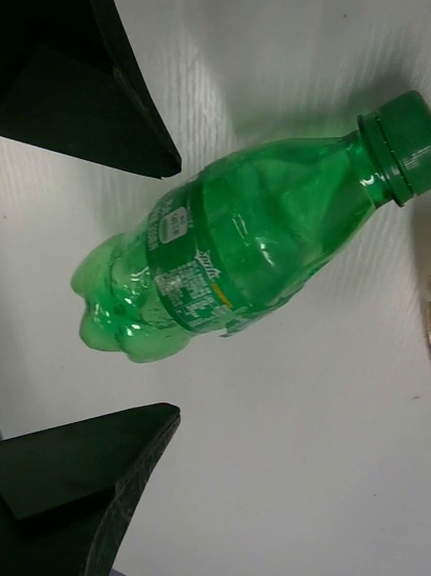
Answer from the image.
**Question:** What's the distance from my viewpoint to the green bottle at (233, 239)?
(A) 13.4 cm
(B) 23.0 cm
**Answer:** (A)

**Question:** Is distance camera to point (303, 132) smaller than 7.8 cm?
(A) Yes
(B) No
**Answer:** (B)

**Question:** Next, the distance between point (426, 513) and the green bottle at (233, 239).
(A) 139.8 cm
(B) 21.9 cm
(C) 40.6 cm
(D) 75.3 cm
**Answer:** (B)

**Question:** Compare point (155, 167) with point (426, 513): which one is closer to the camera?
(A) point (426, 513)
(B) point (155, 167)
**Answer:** (B)

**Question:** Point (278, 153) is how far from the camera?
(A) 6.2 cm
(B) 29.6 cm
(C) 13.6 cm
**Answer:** (C)

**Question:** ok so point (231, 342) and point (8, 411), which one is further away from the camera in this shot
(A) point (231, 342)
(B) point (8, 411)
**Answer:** (B)

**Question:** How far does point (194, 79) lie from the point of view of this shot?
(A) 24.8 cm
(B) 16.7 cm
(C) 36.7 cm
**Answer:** (B)

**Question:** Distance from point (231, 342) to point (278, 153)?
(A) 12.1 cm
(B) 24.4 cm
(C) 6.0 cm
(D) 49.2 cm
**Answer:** (A)

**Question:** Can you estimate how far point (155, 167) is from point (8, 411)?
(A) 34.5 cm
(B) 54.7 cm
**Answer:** (A)

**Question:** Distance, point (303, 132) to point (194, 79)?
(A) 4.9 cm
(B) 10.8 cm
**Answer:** (A)

